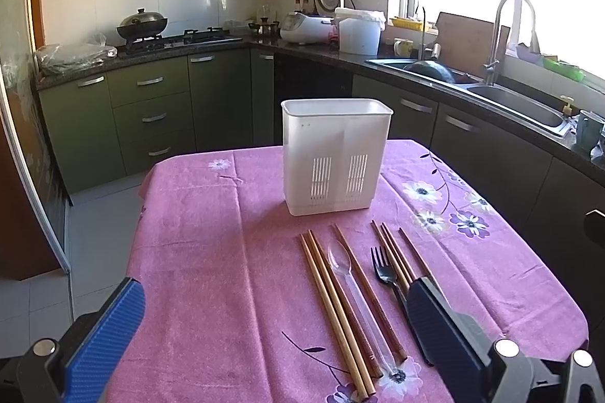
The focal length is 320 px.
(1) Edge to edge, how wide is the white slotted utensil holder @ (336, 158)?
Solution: 0.140 m
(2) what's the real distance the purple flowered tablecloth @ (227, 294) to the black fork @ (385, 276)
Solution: 0.187 m
